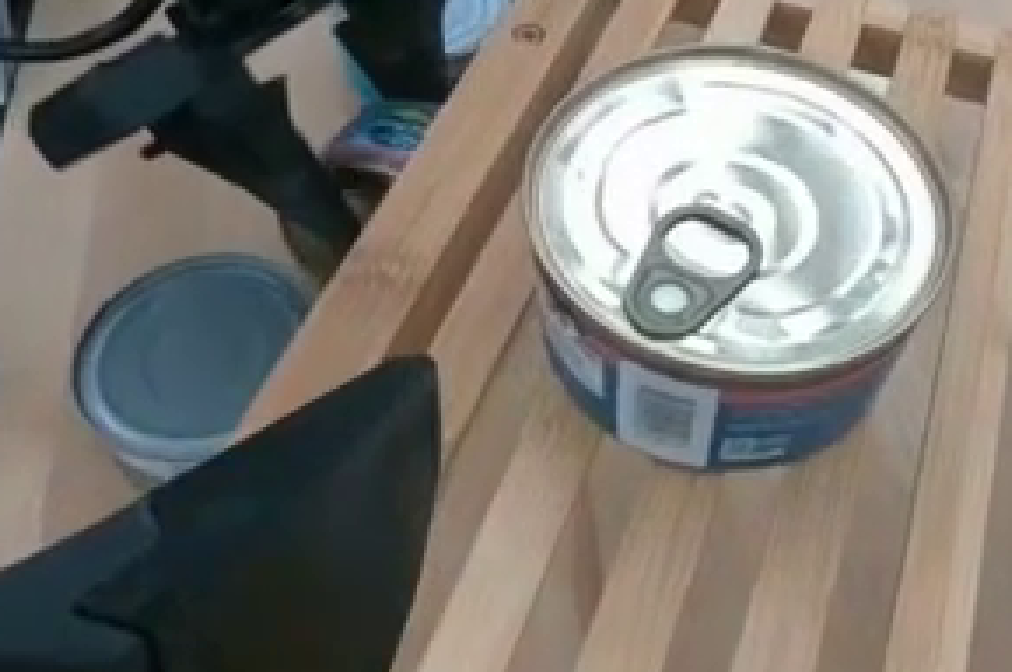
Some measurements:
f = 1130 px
**What's the distance to the silver tin at <733, 201> from the camera position? Use centimetres.**
Close to 23.1 centimetres.

**Jaw opening for the silver tin at <733, 201>? Use centimetres.**
Roughly 8.5 centimetres.

